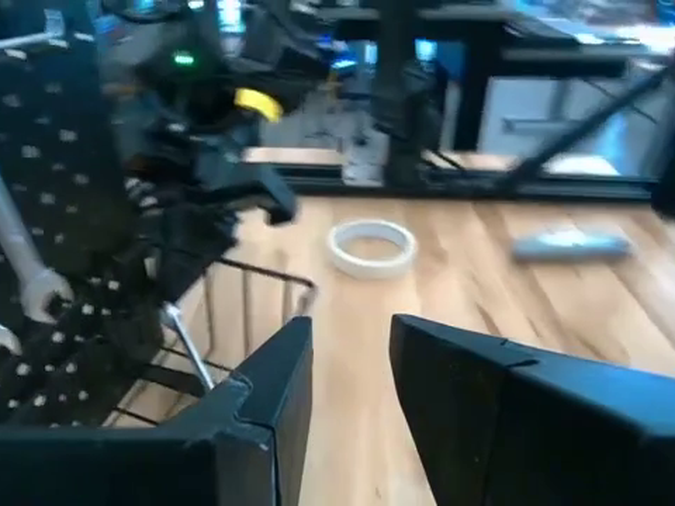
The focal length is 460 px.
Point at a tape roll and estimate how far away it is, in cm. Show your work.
Position in the image: (364, 229)
Edges: (328, 249), (416, 249)
Size in pixels = 416 - 328 = 88 px
Real size ~ 9.8 cm
Distance = focal length * real size / size in pixels = 460 * 9.8 / 88 = 51.2 cm
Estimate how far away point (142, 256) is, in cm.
32.2
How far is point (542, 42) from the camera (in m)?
1.02
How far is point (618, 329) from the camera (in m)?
0.43
